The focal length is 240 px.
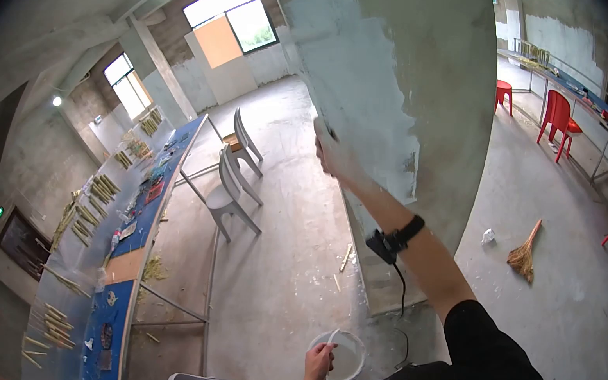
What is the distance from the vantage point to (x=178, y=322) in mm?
1786

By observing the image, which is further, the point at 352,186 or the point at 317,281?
the point at 317,281

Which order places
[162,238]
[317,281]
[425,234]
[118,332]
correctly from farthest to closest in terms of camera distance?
[162,238] → [317,281] → [118,332] → [425,234]

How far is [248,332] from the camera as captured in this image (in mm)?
1562

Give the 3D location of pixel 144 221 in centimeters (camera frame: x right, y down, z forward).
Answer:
(-127.6, 20.7, 160.1)

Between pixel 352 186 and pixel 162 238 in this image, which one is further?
pixel 162 238

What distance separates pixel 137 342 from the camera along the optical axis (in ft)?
5.429

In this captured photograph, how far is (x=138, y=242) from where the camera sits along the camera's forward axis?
142.4 cm

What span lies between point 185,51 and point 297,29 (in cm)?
670.7

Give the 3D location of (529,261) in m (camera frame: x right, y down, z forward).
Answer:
(1.775, 0.472, 1.187)

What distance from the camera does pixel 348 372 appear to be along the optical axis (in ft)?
2.010

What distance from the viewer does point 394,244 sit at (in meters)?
0.367

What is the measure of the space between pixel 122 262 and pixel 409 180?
183.2cm

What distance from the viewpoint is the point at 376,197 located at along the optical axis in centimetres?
37.4

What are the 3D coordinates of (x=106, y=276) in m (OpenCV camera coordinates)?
(-1.470, 0.580, 1.239)

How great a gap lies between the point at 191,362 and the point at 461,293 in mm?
1994

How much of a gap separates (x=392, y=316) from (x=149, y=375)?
2.260m

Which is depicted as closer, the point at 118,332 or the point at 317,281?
the point at 118,332

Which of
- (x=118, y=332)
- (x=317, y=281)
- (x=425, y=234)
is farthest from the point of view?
(x=317, y=281)

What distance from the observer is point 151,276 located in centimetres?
228.1

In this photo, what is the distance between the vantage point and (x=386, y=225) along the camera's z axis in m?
0.375

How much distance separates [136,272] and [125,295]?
6.93 inches

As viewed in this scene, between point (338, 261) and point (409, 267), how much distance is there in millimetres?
1498
